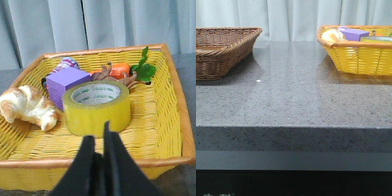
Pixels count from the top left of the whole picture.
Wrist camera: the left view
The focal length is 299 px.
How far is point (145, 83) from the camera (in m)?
0.585
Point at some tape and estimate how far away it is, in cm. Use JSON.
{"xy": [97, 107], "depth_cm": 44.6}
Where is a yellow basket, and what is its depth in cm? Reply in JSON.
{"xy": [171, 94], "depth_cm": 44.3}
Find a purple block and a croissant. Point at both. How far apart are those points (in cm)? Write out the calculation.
Purple block: pixel (66, 84), depth: about 51.8 cm
Croissant: pixel (28, 107), depth: about 48.7 cm
Difference across the image: about 6.9 cm
Depth difference = 51.8 - 48.7 = 3.1 cm
Straight-line distance = sqrt(difference across the image^2 + depth difference^2) = sqrt(6.9^2 + 3.1^2) = 7.6 cm
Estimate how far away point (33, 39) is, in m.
0.793
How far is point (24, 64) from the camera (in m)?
0.818
